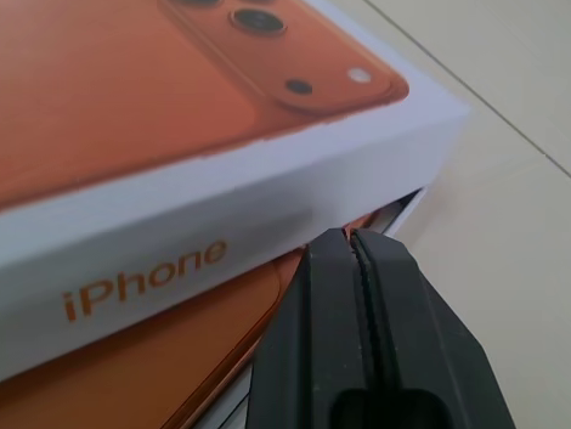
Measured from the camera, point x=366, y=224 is 137 millimetres away.
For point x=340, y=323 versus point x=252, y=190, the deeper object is point x=252, y=190.
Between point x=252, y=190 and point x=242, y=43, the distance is 51 millimetres.
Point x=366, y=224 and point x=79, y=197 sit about 82 millimetres from each other.
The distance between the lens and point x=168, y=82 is 103 millimetres.
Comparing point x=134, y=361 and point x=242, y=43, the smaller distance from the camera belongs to point x=134, y=361.
